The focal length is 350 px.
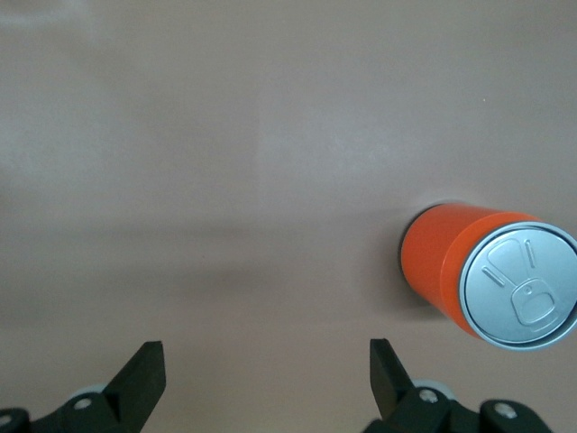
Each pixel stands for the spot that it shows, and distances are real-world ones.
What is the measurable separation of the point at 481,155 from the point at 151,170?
22.71 inches

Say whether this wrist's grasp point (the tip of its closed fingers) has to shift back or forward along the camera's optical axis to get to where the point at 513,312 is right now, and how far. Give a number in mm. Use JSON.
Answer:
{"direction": "forward", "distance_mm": 267}

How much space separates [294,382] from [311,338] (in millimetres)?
94

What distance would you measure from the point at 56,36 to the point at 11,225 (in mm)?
337

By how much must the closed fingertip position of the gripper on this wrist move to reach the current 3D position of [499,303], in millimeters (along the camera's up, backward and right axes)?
(-46, -265, 269)

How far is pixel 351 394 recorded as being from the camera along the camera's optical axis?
2.161ft

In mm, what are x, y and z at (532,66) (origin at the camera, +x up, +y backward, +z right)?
(258, -588, 411)

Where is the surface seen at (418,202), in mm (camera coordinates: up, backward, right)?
(27, -615, 226)

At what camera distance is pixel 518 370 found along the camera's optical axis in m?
0.66

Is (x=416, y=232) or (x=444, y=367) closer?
(x=416, y=232)

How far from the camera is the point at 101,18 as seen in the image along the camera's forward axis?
22.68 inches

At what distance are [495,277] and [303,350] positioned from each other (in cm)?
36.3

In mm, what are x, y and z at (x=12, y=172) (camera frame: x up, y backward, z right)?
(79, -605, -488)

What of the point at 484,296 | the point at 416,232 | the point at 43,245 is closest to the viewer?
the point at 484,296

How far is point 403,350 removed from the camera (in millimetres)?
649

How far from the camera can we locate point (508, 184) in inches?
24.11

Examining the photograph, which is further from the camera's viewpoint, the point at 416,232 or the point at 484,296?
the point at 416,232

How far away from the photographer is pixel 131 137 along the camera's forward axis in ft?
1.97

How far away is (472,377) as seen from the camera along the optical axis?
25.85 inches

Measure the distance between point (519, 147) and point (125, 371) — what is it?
683mm

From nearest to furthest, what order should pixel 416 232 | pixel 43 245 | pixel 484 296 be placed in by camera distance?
pixel 484 296 → pixel 416 232 → pixel 43 245

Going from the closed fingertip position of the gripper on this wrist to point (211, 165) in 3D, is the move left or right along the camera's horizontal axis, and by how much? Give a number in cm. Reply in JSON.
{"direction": "left", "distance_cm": 12.7}

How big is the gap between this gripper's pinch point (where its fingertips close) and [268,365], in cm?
53.4

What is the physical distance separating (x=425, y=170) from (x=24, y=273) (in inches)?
29.23

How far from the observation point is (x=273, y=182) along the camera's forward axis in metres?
0.61

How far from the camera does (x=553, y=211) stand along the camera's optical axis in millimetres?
618

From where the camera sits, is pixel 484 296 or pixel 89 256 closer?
pixel 484 296
